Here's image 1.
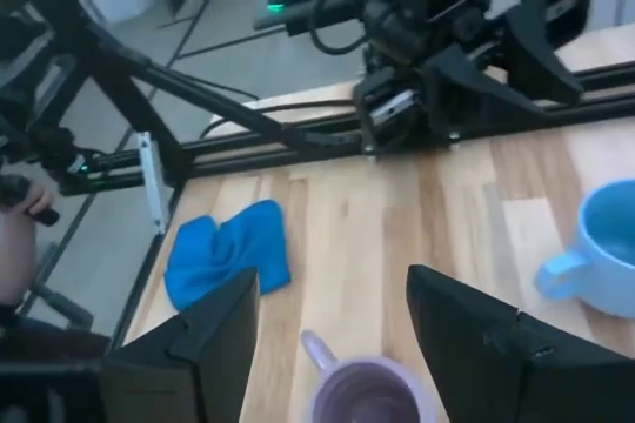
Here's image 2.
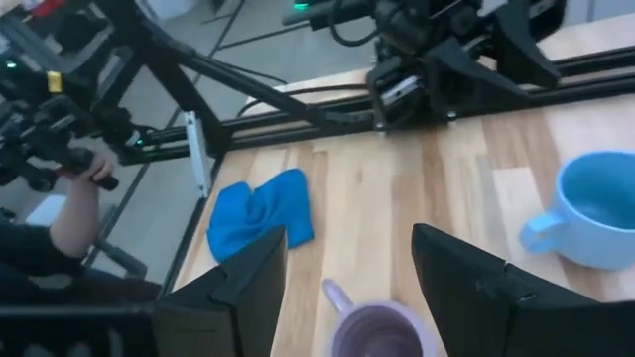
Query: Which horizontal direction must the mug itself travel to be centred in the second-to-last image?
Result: Left.
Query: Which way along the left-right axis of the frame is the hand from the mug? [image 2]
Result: Left.
